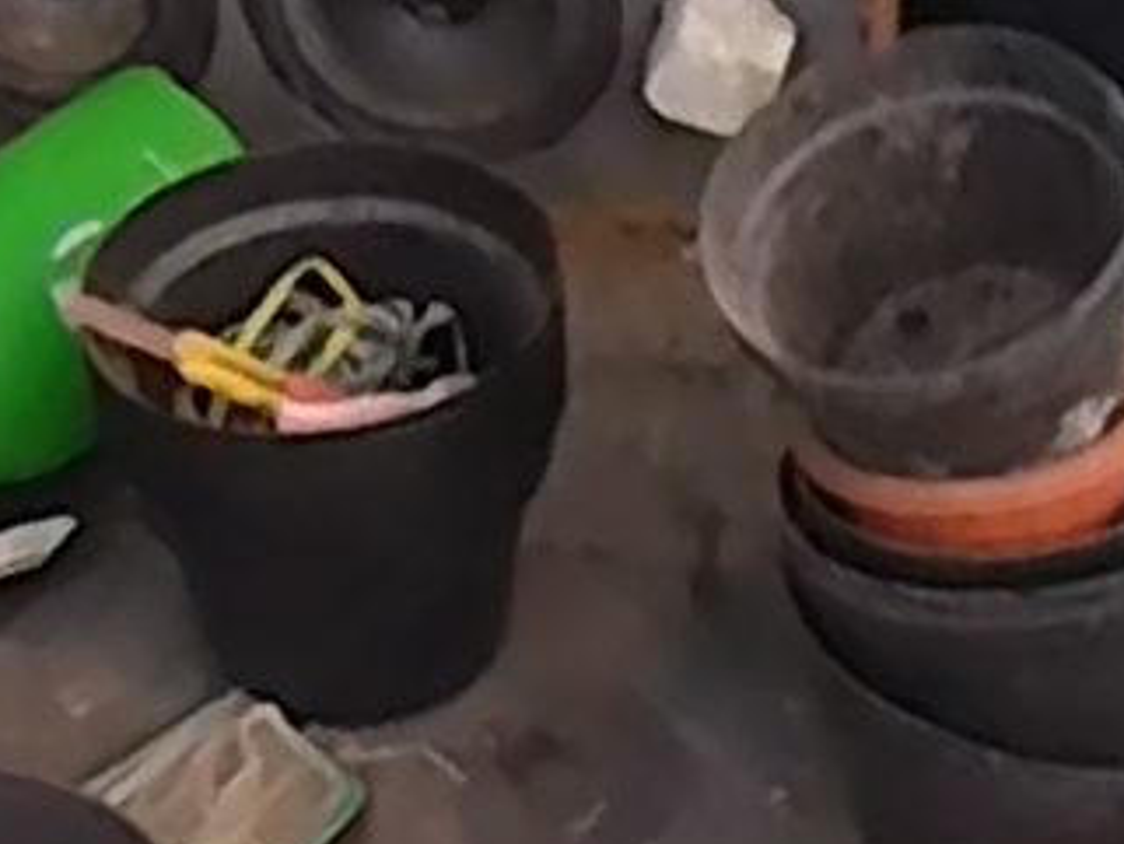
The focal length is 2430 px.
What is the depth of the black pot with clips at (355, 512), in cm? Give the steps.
Edge pixels: (329, 143), (332, 731)
Real size ≈ 22.7 cm
Size in pixels = sqrt((332 - 329)^2 + (731 - 143)^2) = 588 px
Depth = focal length * real size / size in pixels = 2430 * 22.7 / 588 = 93.8 cm
